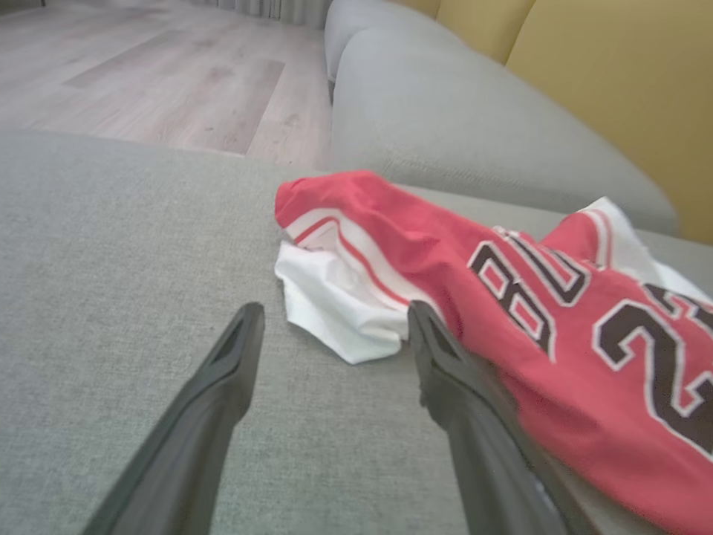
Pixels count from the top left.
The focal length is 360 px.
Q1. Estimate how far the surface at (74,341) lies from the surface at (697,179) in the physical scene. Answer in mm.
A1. 908

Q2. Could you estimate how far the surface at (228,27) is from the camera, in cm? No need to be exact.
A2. 244

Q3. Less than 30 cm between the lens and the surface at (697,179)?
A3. No.

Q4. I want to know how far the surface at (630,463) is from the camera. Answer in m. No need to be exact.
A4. 0.15

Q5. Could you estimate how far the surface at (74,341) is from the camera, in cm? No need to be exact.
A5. 15

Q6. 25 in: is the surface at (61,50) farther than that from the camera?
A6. Yes.

